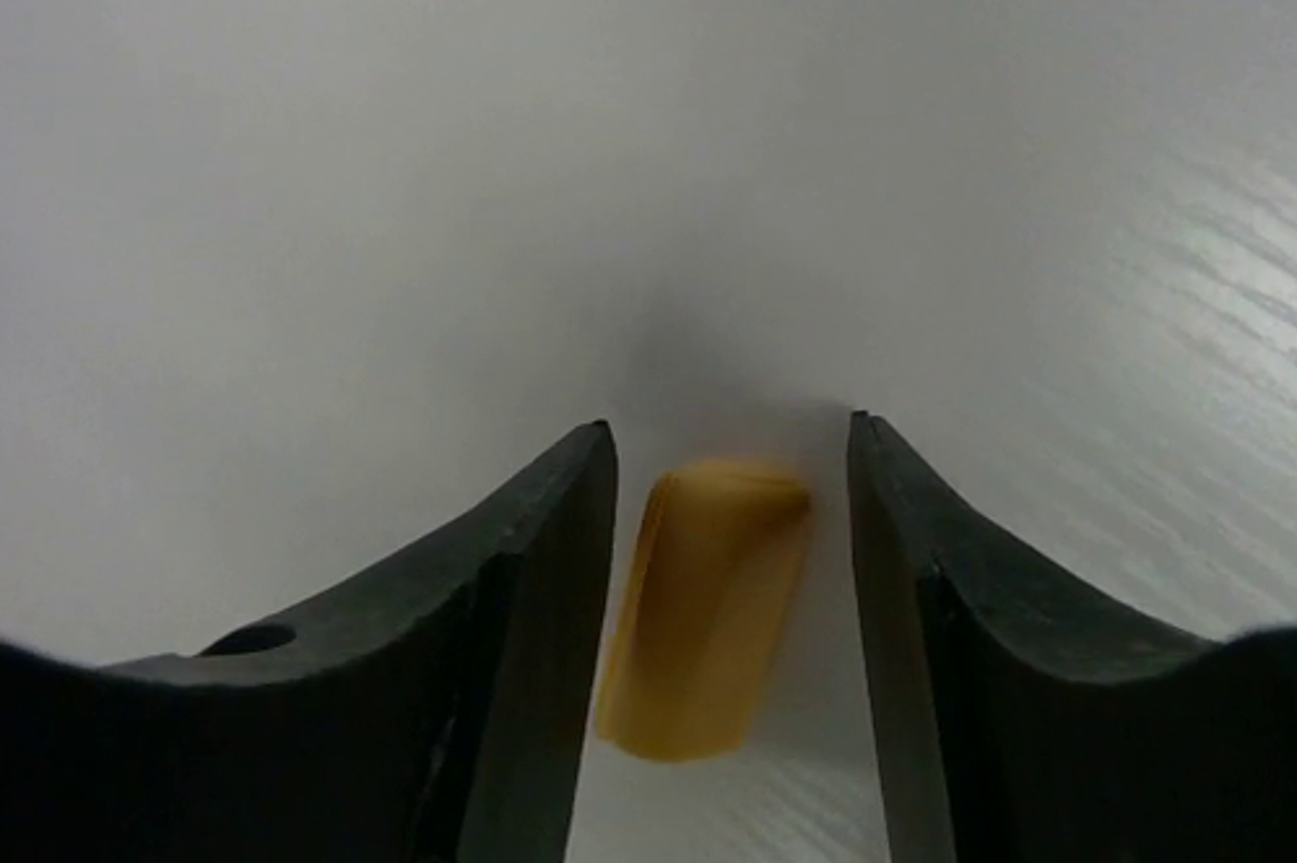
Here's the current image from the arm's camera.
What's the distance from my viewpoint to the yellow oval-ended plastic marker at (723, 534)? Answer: Approximately 0.139 m.
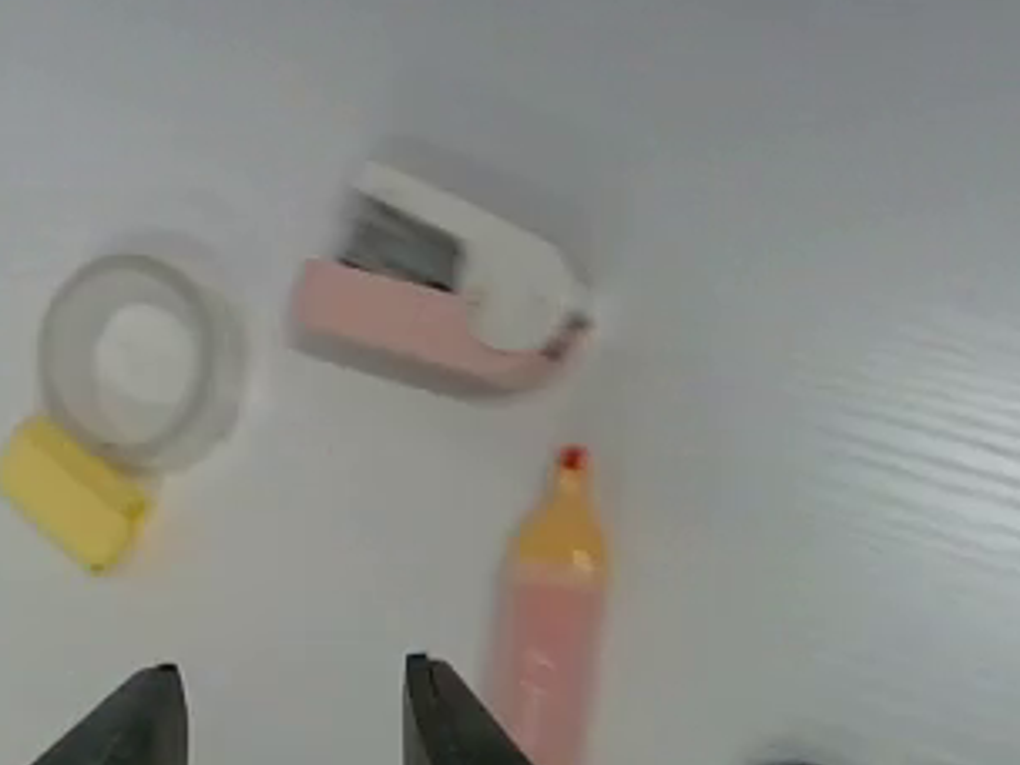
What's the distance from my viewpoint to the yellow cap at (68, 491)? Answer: Approximately 0.326 m.
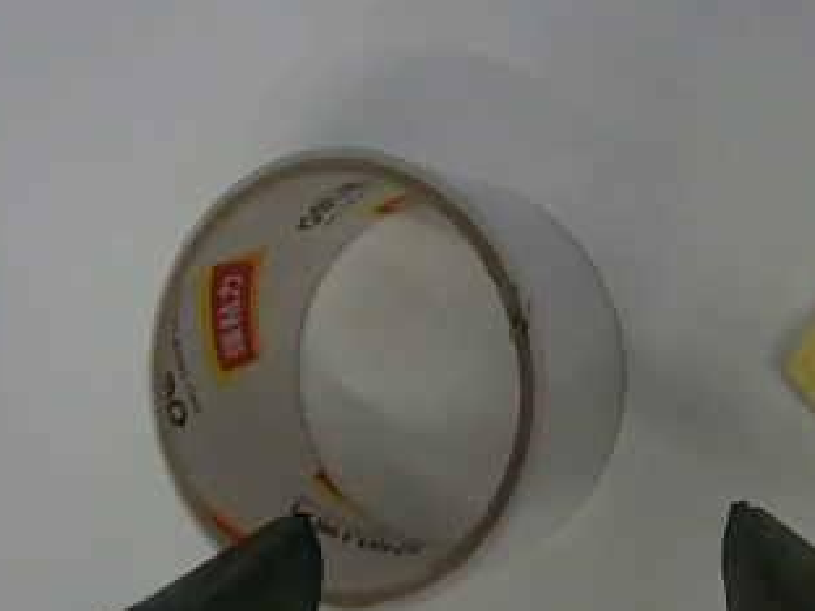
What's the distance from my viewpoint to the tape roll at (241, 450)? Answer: Approximately 0.220 m.
